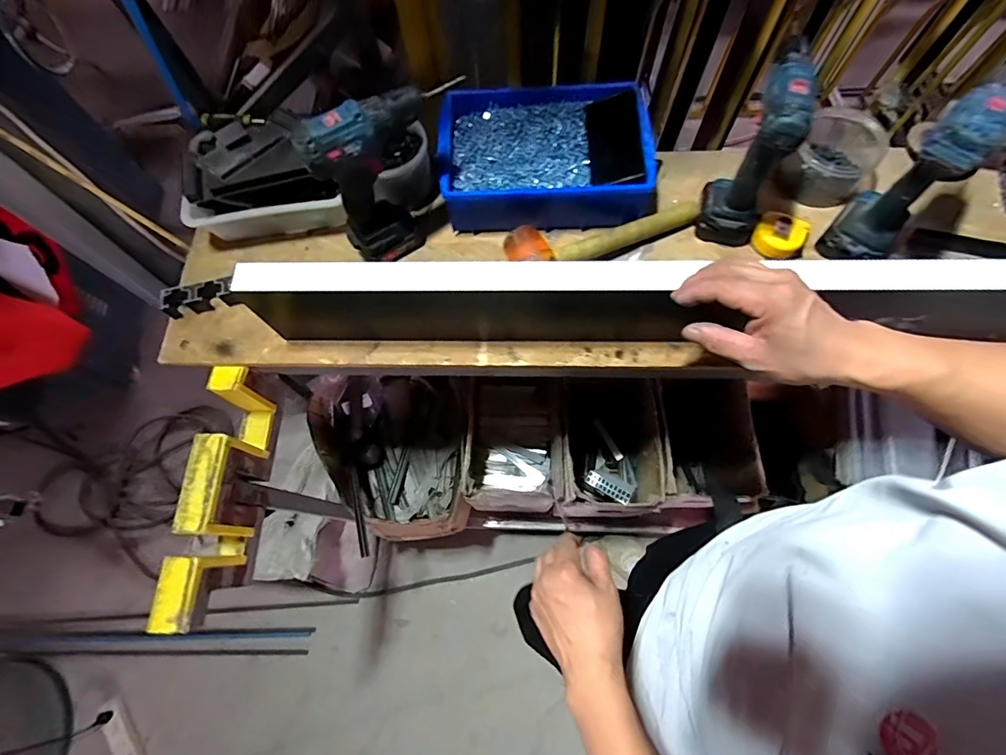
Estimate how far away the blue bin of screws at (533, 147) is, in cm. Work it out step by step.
Edge pixels: (437, 162), (655, 152)
Real size ≈ 32.0 cm
Apparent size = sqrt((655 - 437)^2 + (162 - 152)^2) = 218 px
Focal length ≈ 460 px
Depth = focal length * real size / apparent size = 460 * 32.0 / 218 = 67.5 cm
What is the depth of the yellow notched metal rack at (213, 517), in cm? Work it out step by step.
Edge pixels: (248, 368), (180, 635)
Real size ≈ 38.0 cm
Apparent size = sqrt((248 - 180)^2 + (635 - 368)^2) = 276 px
Depth = focal length * real size / apparent size = 460 * 38.0 / 276 = 63.3 cm
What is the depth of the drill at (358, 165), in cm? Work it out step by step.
Edge pixels: (392, 89), (392, 261)
Real size ≈ 22.3 cm
Apparent size = 261 - 89 = 172 px
Depth = focal length * real size / apparent size = 460 * 22.3 / 172 = 59.6 cm
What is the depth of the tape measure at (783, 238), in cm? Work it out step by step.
Edge pixels: (751, 236), (809, 236)
Real size ≈ 8.2 cm
Apparent size = 809 - 751 = 58 px
Depth = focal length * real size / apparent size = 460 * 8.2 / 58 = 65.0 cm
